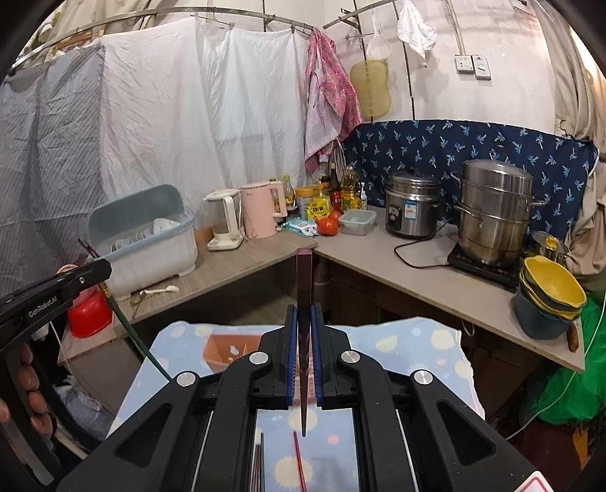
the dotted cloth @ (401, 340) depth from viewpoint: 48 centimeters
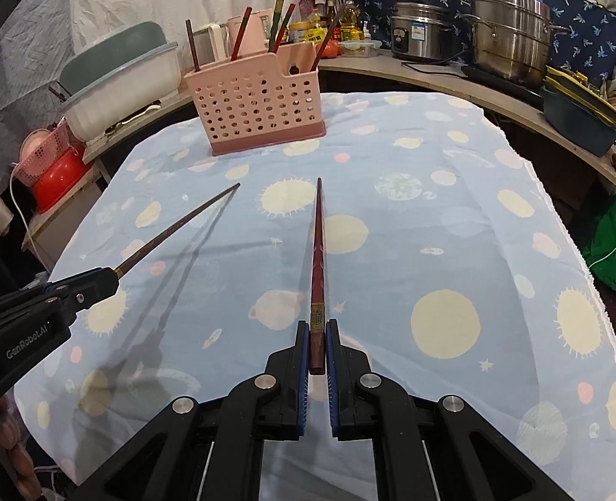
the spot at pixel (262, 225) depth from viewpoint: 27 centimeters
